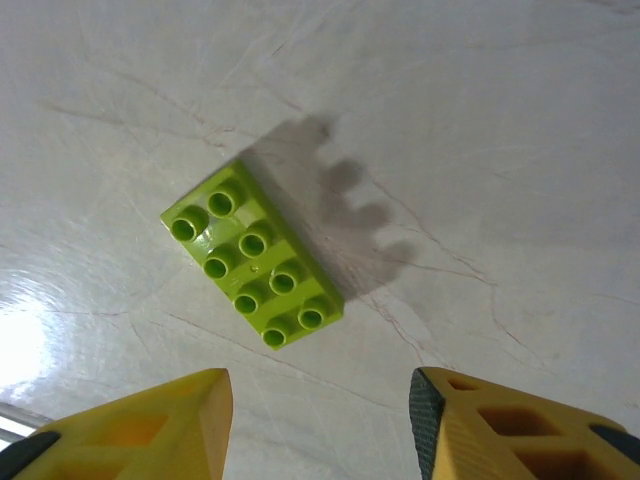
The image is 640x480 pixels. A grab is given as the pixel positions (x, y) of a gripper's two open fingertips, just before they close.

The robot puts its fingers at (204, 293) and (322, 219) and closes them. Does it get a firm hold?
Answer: Yes

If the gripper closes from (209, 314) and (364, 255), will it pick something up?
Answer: Yes

